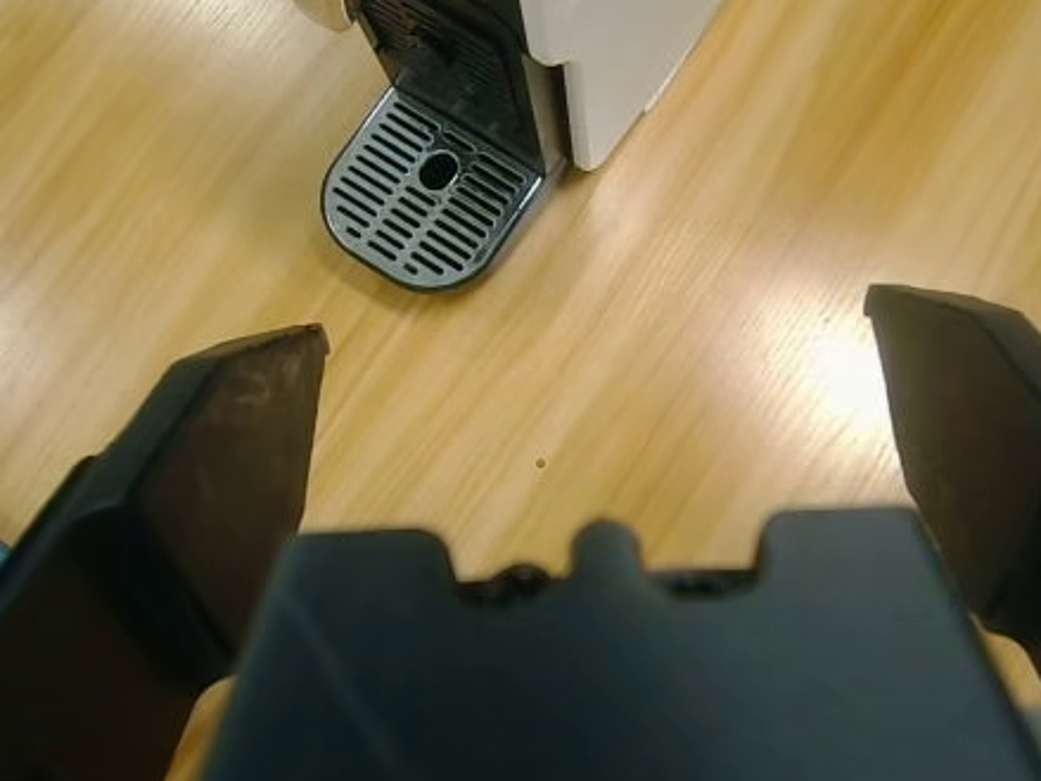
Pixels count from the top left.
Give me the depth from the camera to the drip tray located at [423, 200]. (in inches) 12.2 inches or so.
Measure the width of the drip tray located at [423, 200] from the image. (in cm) Best guess: 8.5 centimeters.
